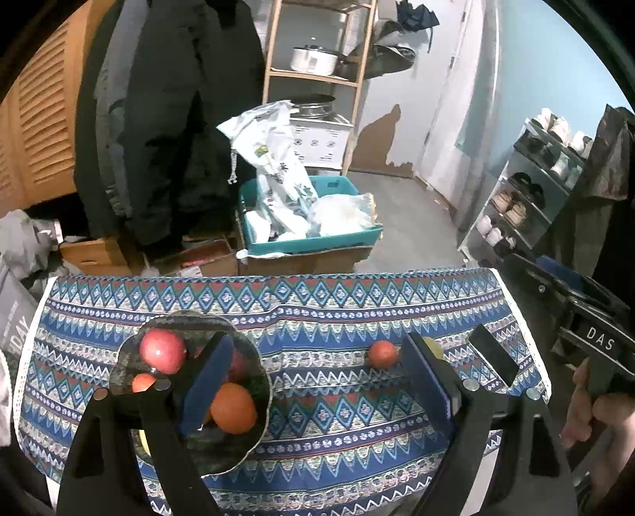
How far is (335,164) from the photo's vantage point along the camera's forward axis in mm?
763

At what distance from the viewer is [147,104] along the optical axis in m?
0.311

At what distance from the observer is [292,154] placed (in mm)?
616

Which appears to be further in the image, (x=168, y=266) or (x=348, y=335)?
(x=168, y=266)

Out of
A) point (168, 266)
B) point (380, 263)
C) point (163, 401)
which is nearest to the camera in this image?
point (163, 401)

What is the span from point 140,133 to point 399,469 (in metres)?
0.723

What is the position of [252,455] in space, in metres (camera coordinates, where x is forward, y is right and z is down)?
(0.244, -0.084, 0.248)

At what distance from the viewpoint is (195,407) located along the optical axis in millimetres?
68

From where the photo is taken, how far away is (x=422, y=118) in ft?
4.696

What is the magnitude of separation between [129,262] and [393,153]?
179.6cm

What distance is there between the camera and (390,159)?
1.679 m

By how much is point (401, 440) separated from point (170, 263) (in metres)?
0.794

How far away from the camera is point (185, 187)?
1.807 ft

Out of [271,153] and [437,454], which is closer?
[437,454]

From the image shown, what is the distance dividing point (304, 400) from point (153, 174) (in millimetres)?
519

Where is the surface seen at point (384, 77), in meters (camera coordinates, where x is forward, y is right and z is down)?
(1.169, 0.441, -1.223)

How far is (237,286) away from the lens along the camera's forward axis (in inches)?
16.05

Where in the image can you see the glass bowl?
(254,441)
